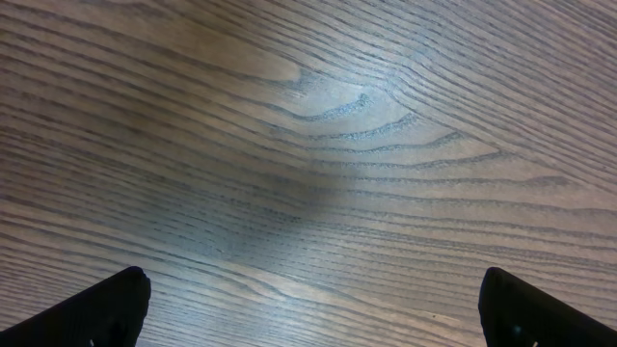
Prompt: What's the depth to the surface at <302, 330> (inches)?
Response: 8.4 inches.

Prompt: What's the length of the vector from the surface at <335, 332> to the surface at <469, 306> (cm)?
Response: Somewhere around 14.5 centimetres.

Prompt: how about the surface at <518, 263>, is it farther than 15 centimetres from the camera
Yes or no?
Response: yes

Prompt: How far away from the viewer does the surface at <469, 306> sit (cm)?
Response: Approximately 9.2 centimetres.

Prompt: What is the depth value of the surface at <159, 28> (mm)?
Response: It's roughly 157 millimetres from the lens.

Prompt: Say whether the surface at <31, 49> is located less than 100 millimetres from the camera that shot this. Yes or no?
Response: no

